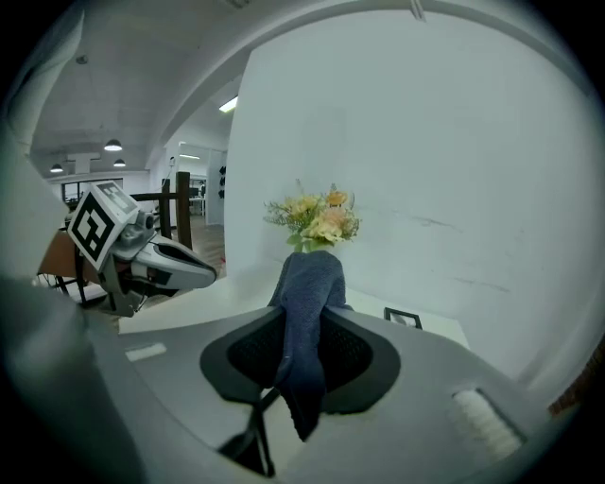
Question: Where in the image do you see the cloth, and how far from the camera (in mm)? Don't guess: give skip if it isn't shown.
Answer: column 308, row 284, 103 millimeters

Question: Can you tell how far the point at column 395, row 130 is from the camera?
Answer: 332 millimeters

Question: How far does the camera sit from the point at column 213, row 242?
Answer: 2647 millimeters

